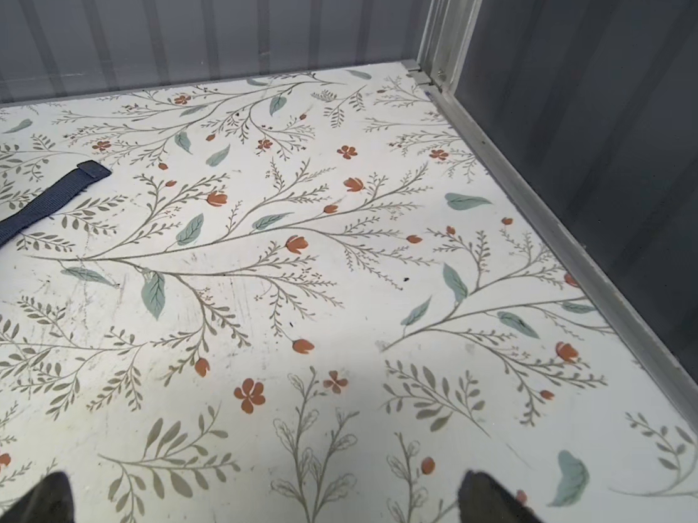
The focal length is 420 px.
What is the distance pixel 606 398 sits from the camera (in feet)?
0.807

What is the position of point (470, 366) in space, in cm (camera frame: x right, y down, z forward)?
(6.3, 5.3, 24.7)

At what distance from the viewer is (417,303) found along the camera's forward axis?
0.886 ft

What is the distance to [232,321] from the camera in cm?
24.5

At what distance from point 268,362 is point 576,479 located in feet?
0.500

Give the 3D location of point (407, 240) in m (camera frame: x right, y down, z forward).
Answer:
(0.037, -0.014, 0.303)

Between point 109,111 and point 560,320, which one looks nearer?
point 560,320

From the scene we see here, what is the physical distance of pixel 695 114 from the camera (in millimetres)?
289

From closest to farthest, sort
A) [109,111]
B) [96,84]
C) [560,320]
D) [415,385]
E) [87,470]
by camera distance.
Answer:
[87,470], [415,385], [560,320], [109,111], [96,84]

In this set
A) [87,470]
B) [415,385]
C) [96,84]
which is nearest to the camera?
[87,470]

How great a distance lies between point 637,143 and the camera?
1.065ft

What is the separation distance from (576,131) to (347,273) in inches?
8.80

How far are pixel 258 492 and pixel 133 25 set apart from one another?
0.416 m

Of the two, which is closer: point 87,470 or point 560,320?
point 87,470

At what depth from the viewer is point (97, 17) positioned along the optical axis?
0.372 meters

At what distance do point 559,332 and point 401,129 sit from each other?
0.204m

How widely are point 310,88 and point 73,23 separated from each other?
0.241 meters

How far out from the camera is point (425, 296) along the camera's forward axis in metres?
0.274

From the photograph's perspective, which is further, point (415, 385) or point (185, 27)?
point (185, 27)

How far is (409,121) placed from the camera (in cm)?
39.7

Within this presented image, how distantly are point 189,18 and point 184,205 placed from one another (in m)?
0.221

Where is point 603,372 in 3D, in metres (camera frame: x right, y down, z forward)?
(0.131, 0.055, 0.256)

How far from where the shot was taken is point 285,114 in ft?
1.270
